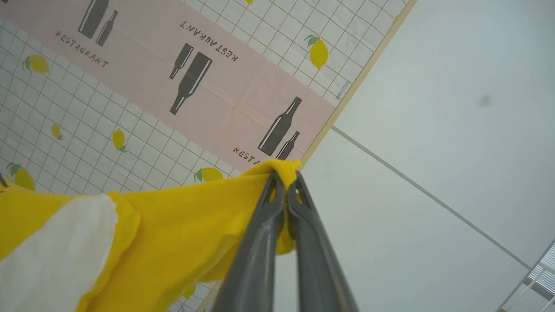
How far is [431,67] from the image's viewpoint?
2.021ft

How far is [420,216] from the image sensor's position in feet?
2.673

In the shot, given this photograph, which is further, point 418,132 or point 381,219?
point 381,219

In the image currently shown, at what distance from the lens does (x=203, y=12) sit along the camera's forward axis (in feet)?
1.789

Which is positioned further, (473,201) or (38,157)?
(473,201)

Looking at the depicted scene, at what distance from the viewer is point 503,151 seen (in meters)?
0.663

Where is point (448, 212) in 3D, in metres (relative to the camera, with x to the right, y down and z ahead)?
(0.667, 0.222, 0.820)

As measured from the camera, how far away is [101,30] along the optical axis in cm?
53.9

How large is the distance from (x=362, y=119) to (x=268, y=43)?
0.355m

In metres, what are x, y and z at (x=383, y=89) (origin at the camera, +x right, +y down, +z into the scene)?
(0.312, -0.193, 0.627)

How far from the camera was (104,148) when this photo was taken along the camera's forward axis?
1.904 feet

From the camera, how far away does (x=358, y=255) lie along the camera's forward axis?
825 millimetres

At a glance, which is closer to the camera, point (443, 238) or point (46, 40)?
point (46, 40)

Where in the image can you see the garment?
(174, 229)

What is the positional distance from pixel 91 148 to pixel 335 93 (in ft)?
2.275

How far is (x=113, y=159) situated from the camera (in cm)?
58.5

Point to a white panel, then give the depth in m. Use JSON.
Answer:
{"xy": [434, 130], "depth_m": 0.729}

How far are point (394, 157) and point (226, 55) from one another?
26.13 inches

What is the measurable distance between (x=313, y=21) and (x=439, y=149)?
62.9 centimetres
